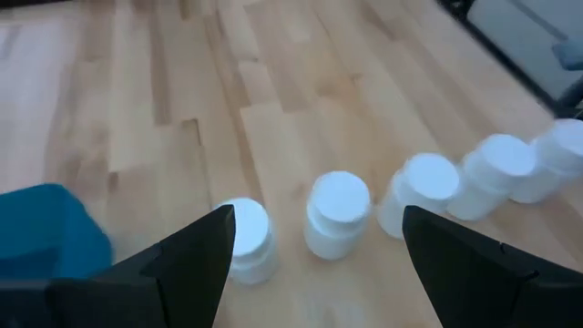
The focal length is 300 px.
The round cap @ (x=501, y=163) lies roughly 16.9 centimeters from the fingertips.
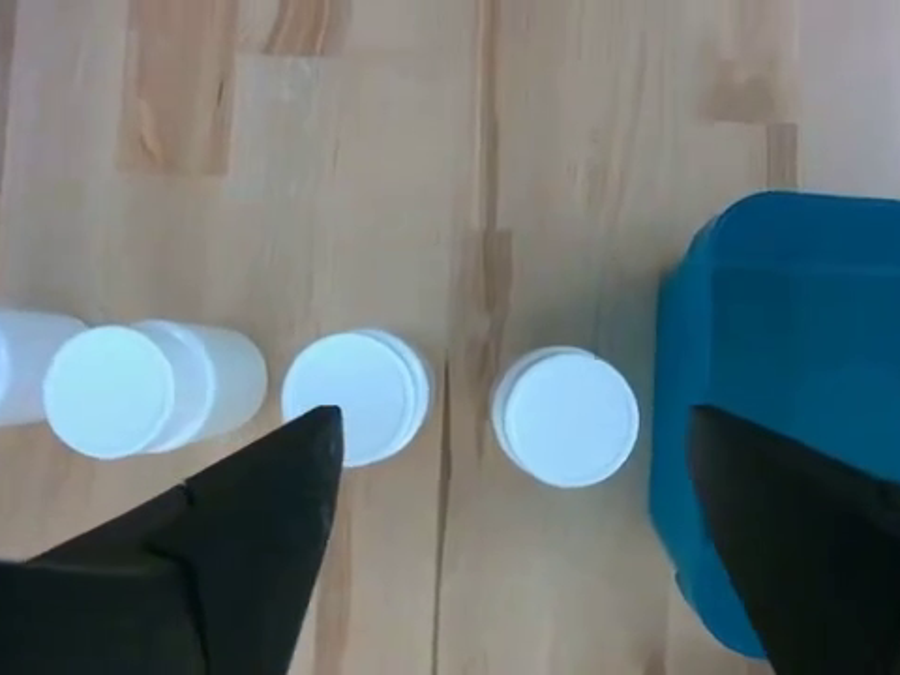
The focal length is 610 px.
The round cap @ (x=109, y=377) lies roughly 12.0 centimeters from the fingertips.
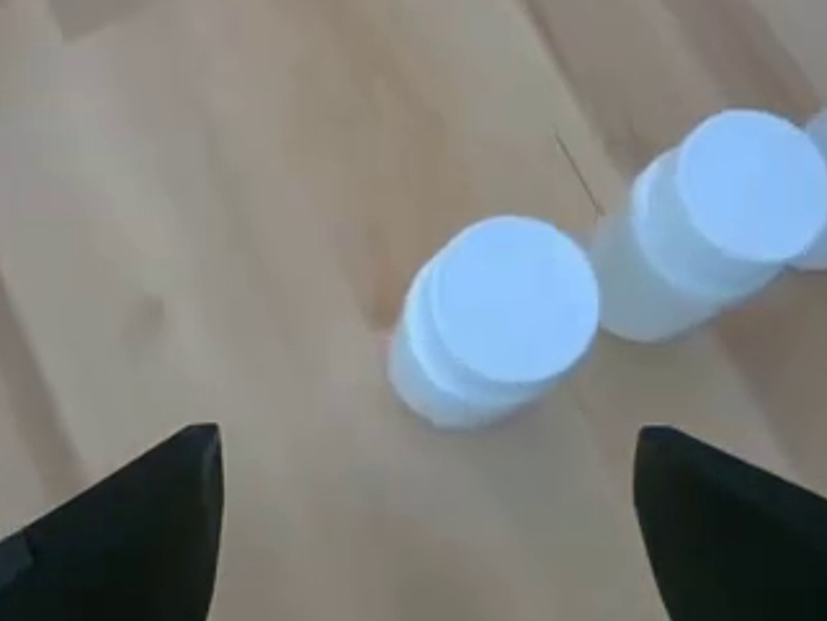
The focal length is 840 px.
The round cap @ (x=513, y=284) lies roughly 7.4 centimeters from the fingertips.
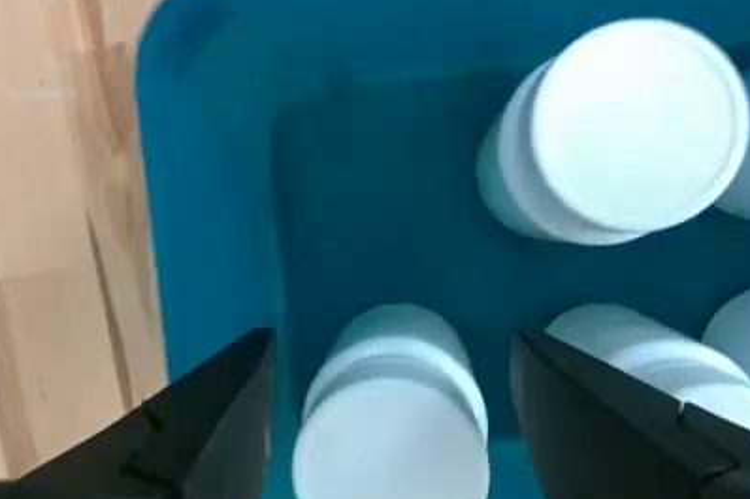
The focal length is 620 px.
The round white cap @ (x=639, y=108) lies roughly 5.8 centimeters from the fingertips.
